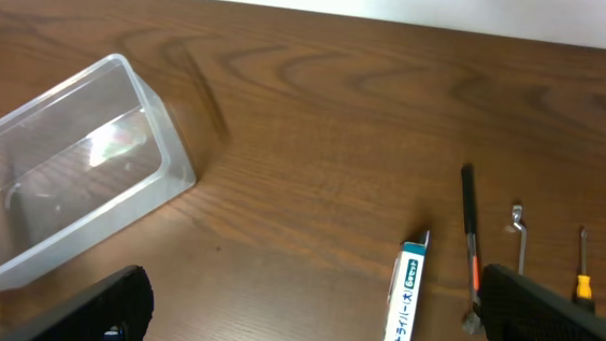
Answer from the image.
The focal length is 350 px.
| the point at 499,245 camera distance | 395 millimetres. |
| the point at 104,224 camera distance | 428 millimetres. |
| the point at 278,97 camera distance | 493 millimetres. |
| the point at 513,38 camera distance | 451 millimetres. |
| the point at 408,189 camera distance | 429 millimetres. |
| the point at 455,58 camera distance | 459 millimetres. |
